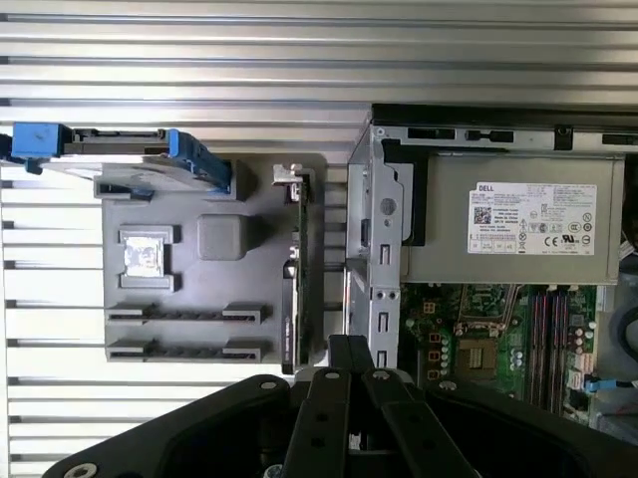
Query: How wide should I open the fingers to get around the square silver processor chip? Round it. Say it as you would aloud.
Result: four centimetres
